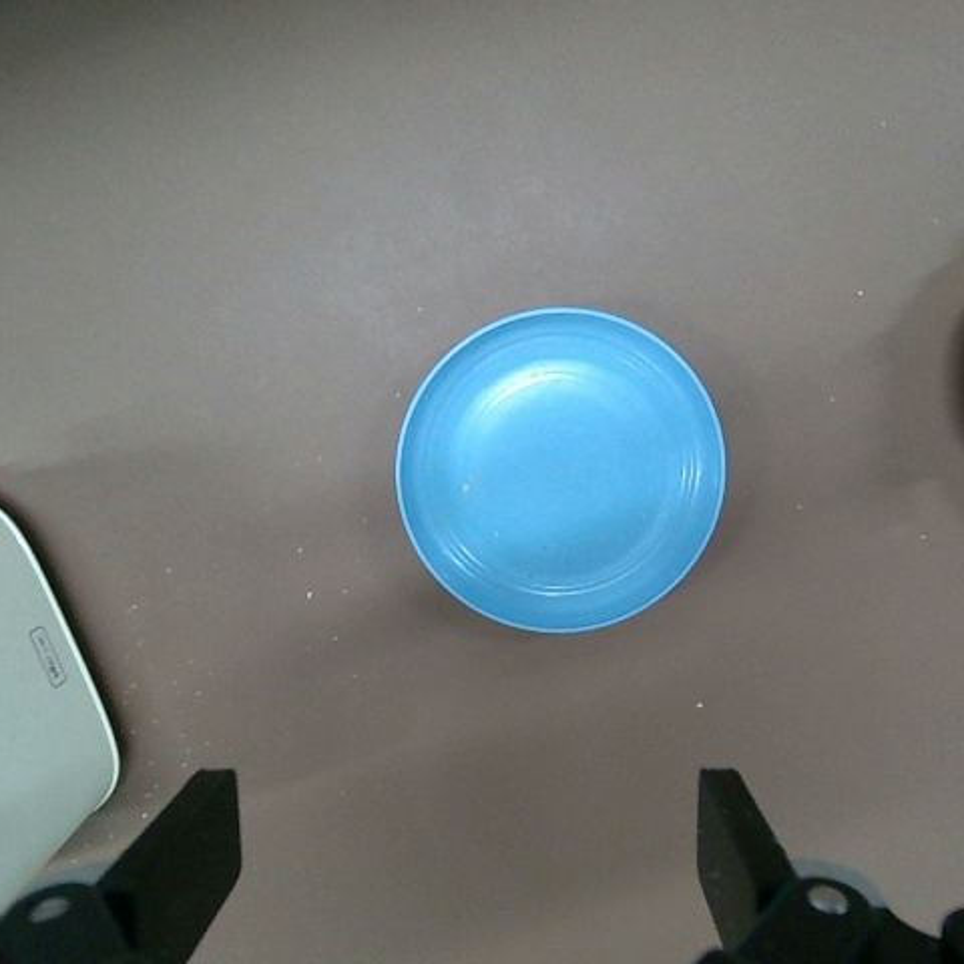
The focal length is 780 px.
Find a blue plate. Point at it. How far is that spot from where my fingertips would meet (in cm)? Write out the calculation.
Where the fingertips would meet: pixel (471, 784), depth ≈ 16.4 cm
Blue plate: pixel (565, 462), depth ≈ 48.2 cm
Ahead = object depth - fingertip depth = 48.2 - 16.4 = 31.8 cm
Right of the fingertips ≈ 3.8 cm
Down from the fingertips ≈ -7.9 cm
Total distance = √(ahead² + right² + down²) = √(31.8² + 3.8² + (-7.9)²) = 33.0 cm
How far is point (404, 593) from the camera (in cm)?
50.5
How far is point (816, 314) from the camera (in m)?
0.478
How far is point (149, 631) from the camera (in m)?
0.504
